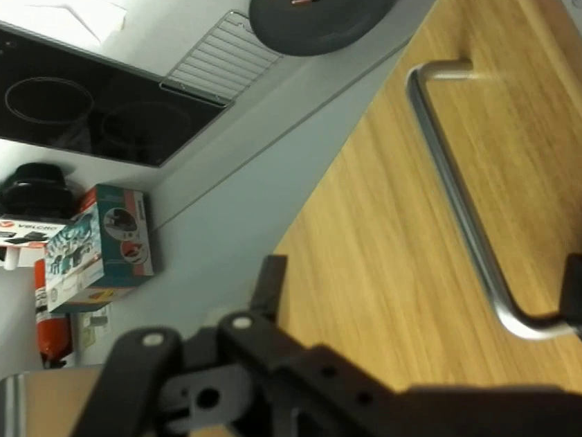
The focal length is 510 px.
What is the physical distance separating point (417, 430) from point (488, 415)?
0.070ft

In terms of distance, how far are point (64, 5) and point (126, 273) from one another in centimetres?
64.1

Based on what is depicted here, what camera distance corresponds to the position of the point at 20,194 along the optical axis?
118.0cm

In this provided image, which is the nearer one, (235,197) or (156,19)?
(156,19)

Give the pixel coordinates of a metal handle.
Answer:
[460,201]

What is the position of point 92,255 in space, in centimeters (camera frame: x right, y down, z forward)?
(-46.9, 8.8, 124.1)

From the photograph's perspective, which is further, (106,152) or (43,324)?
(43,324)

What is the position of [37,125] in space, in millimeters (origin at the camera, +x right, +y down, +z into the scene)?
(-502, -186, 1040)

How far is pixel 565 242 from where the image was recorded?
0.166 meters

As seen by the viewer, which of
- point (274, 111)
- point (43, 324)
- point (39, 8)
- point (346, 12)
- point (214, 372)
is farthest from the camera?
point (43, 324)

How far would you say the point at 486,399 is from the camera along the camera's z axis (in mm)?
92

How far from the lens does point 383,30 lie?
92.9 centimetres

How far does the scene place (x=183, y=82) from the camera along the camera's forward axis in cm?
102.5

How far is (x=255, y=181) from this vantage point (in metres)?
1.141

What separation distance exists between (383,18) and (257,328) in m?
0.922

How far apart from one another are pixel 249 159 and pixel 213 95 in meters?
0.161

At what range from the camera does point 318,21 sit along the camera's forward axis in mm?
924

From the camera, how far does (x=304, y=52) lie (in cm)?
96.5
